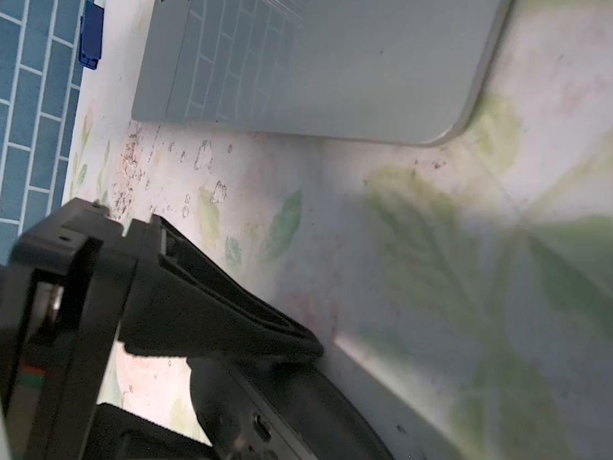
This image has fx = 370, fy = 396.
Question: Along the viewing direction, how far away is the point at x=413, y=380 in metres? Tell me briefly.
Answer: Close to 0.121 meters.

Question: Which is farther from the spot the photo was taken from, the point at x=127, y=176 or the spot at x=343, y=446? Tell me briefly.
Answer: My answer is the point at x=127, y=176.

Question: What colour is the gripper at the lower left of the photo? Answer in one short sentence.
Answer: The gripper is black.

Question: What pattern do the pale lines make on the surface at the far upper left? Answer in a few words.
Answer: A brick-like grid

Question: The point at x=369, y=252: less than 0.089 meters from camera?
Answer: no

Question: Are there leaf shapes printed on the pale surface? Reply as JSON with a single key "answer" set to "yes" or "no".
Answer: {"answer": "yes"}

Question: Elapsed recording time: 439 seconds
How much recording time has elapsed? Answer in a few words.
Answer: 439 seconds

